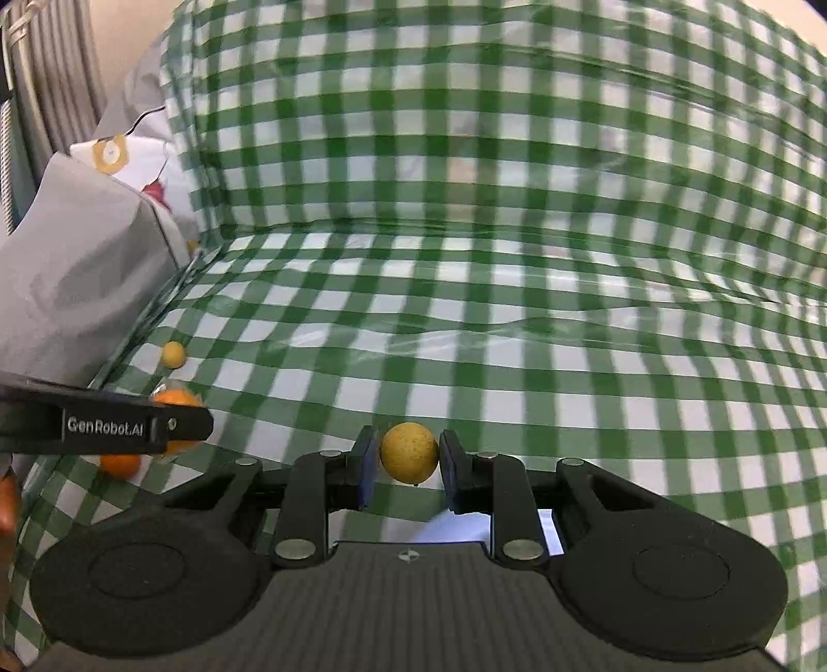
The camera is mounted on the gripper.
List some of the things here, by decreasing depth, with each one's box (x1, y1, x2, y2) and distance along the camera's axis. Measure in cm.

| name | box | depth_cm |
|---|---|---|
| green checkered tablecloth | [6, 0, 827, 672] | 44.7 |
| orange fruit | [100, 454, 141, 480] | 24.9 |

